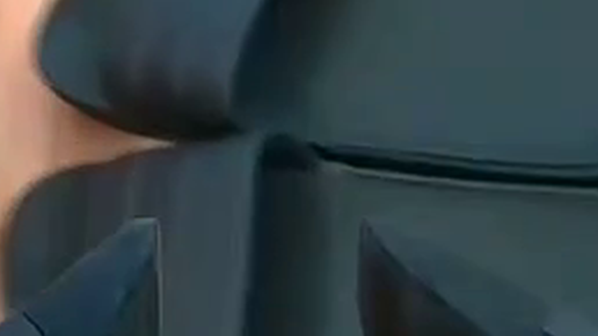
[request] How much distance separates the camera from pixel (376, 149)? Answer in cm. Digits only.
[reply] 24.7
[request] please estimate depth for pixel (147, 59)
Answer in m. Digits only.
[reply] 0.257
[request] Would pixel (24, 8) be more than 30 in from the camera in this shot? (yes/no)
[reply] No
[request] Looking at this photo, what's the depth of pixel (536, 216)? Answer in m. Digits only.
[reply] 0.227
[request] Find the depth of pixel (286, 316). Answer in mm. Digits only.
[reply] 229
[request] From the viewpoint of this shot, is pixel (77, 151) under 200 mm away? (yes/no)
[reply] No
